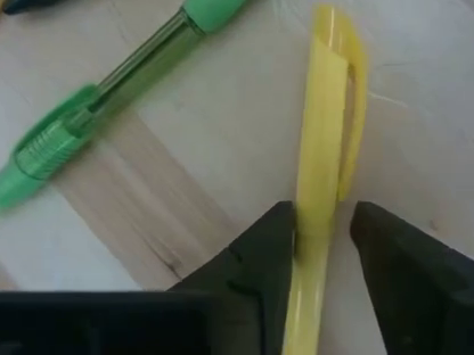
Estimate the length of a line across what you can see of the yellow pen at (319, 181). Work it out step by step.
Real span ≈ 1.5 cm
Edges: (298, 179), (350, 184)
Span in pixels = sqrt((350 - 298)^2 + (184 - 179)^2) = 52 px
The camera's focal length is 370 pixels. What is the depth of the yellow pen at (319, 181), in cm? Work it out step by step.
Depth = focal length * real span / span in pixels = 370 * 1.5 / 52 = 10.7 cm
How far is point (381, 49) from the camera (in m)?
0.099
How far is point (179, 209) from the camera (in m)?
0.108
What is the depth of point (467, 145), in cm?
9.9
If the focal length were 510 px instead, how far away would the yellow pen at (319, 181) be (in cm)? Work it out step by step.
Depth = focal length * real span / span in pixels = 510 * 1.5 / 52 = 14.7 cm
